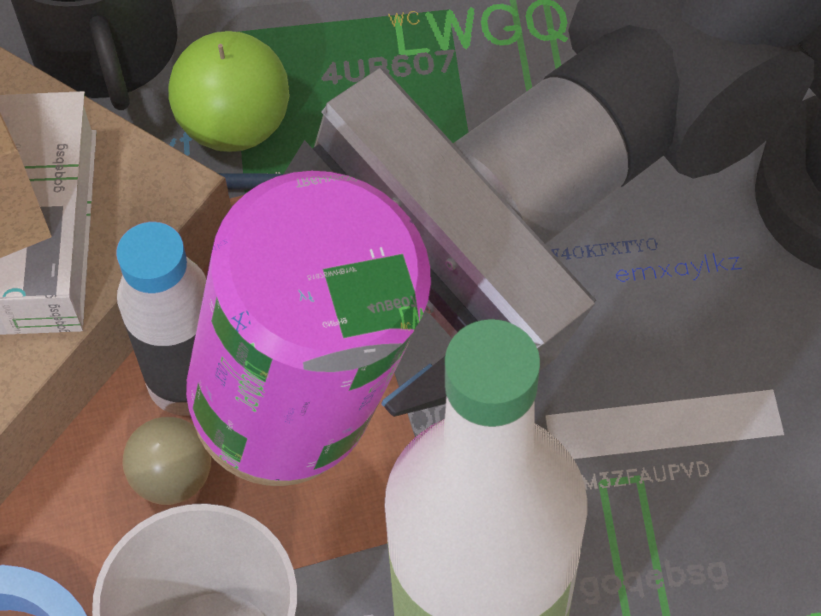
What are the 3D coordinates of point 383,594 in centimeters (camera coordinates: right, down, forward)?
(-1.3, 13.8, 81.5)

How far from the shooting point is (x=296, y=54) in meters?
0.975

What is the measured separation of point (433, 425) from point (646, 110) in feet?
0.600

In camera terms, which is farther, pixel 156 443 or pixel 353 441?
pixel 156 443

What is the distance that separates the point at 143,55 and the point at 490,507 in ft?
1.479

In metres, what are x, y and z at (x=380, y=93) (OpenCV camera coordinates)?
(-0.013, -0.089, 0.703)

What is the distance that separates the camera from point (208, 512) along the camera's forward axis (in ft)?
2.486

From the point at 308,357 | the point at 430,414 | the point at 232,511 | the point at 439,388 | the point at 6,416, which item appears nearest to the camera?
the point at 308,357

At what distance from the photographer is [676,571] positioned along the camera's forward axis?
2.681 feet

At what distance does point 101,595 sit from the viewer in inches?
29.09

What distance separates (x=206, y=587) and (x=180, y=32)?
1.131 feet

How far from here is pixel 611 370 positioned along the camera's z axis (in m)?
0.871

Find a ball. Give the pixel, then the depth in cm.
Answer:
[166, 460], 80.6 cm

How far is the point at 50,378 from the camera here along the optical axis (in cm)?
81.7

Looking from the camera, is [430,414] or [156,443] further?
[430,414]

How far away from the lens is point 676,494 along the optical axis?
2.745ft

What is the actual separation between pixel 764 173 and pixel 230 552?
1.128ft

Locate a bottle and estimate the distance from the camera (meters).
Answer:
(160, 309), 0.776 meters

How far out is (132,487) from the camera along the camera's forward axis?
820 millimetres
